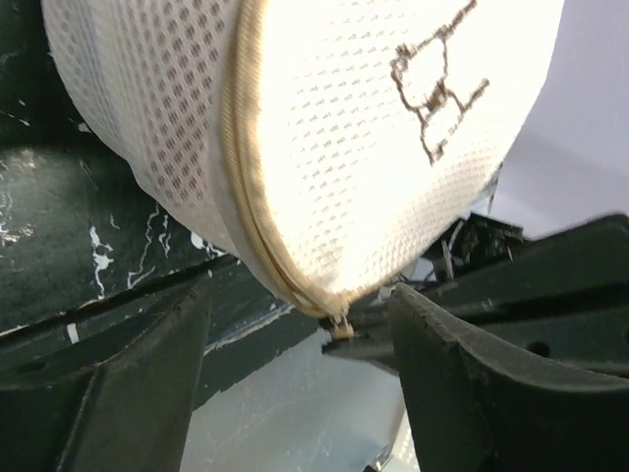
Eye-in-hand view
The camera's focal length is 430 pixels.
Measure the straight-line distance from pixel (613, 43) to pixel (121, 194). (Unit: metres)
0.643
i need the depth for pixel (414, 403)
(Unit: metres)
0.116
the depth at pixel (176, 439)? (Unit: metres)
0.112
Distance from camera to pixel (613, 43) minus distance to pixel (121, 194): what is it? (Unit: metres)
0.334
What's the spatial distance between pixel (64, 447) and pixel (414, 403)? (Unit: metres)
0.086
